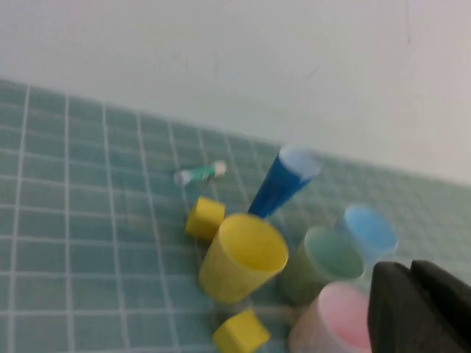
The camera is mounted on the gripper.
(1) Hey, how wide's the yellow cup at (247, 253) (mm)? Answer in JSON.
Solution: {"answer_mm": 68}
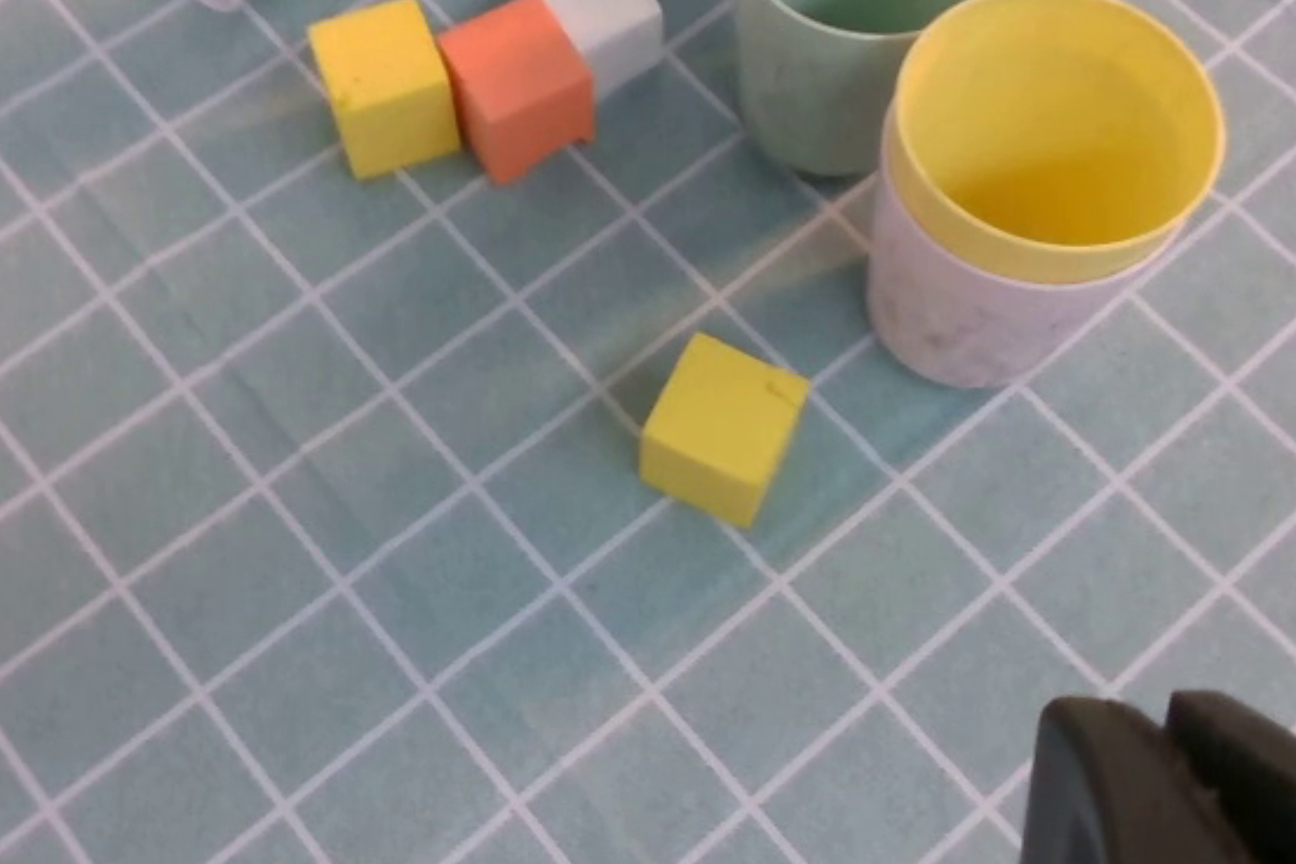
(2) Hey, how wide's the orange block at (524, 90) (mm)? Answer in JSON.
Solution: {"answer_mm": 41}
